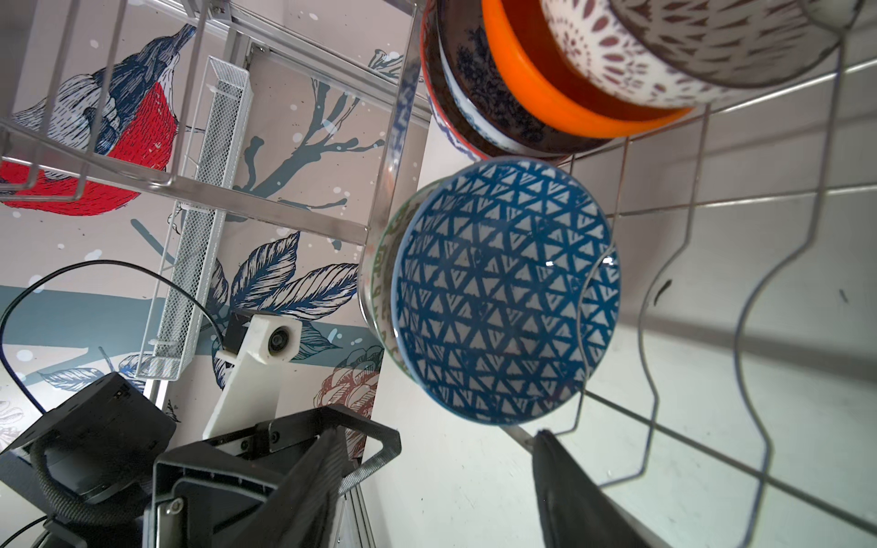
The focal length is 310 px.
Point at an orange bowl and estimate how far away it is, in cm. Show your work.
Pixel: (558, 96)
Edge pixels: (484, 20), (640, 132)
Apparent size = sqrt((640 - 484)^2 + (132 - 20)^2) = 192 px
Physical size ≈ 7.5 cm
Distance from the camera = focal length * physical size / apparent size = 310 * 7.5 / 192 = 12.1 cm
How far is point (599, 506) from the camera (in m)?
0.065
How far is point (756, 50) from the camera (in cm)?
11.0
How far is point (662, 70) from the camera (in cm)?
9.0
